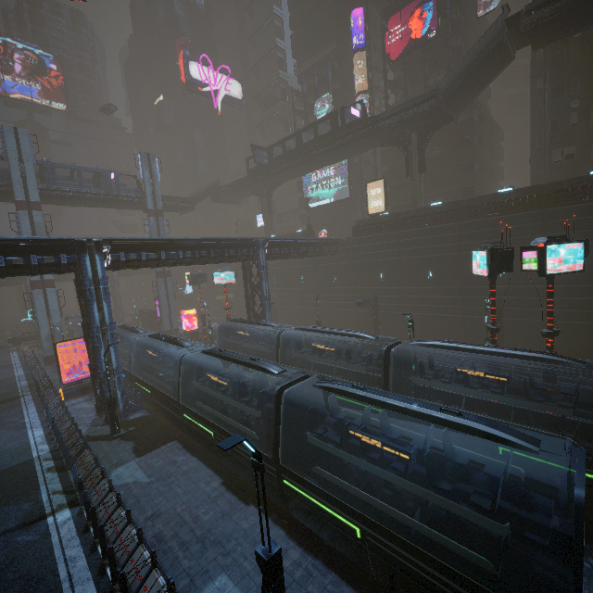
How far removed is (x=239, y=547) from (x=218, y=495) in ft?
9.16

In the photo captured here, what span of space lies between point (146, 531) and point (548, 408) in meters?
15.4

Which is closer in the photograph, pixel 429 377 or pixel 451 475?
pixel 451 475

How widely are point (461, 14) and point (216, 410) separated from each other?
52.1 meters

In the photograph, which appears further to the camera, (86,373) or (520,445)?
(86,373)

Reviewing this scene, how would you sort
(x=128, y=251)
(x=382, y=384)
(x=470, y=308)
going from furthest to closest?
1. (x=470, y=308)
2. (x=128, y=251)
3. (x=382, y=384)

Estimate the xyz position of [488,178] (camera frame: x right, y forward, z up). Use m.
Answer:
(25.88, 39.91, 15.90)

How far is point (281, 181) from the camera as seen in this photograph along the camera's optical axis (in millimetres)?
48500

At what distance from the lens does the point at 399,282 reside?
3256cm

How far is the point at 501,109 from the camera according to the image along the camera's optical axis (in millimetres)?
67812

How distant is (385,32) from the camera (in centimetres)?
3850

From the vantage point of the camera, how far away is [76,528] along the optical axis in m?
11.5

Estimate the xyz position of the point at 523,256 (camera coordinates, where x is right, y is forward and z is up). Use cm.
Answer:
(1103, 1443, 196)

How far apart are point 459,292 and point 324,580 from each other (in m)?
26.0

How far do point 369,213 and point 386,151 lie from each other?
42.8ft

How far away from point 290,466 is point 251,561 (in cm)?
296

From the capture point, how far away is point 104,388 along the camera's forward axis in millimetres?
19188

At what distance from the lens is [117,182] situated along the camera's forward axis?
41.1 m

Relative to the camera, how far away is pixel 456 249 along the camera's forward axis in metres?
28.0

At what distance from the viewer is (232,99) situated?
66.4 m

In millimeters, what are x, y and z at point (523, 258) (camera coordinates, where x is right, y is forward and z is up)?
(11031, 14438, 1872)

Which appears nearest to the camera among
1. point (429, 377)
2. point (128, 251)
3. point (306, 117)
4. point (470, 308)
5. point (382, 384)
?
point (429, 377)

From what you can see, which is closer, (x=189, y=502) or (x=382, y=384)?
(x=189, y=502)
